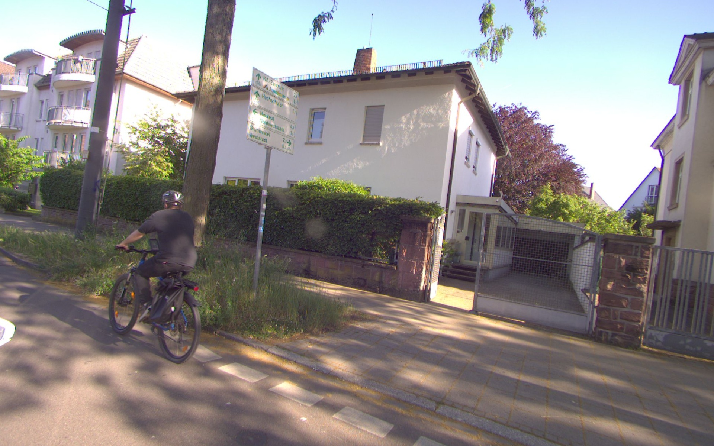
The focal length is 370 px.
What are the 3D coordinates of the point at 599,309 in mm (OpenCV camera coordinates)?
(4169, 1283, 6356)

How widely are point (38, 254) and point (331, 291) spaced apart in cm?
654

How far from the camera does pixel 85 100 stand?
23.5m

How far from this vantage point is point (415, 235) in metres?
7.98

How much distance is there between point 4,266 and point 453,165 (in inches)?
497

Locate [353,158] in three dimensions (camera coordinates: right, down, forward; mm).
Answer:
(-223, -2857, 14643)

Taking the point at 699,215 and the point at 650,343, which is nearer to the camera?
the point at 650,343

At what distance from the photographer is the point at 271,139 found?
564cm

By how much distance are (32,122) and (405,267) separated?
33.0 metres

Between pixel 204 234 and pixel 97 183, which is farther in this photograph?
pixel 97 183

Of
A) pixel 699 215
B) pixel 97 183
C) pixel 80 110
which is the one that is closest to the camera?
pixel 97 183

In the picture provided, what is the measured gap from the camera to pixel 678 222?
43.8ft

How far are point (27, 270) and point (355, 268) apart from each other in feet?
21.6

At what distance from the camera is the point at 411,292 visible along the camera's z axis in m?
7.99

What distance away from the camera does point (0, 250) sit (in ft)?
29.0

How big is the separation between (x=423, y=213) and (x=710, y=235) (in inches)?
460

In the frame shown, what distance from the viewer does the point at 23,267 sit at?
7.28 meters

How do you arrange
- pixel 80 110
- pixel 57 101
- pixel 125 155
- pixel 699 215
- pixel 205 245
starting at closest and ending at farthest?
1. pixel 205 245
2. pixel 699 215
3. pixel 125 155
4. pixel 80 110
5. pixel 57 101

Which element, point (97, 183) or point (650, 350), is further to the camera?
point (97, 183)

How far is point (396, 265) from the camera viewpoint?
8.54 m

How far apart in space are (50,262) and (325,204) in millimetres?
5779

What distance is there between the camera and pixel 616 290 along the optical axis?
625 centimetres

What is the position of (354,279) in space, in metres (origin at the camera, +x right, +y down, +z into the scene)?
(-0.10, 1.06, 8.67)
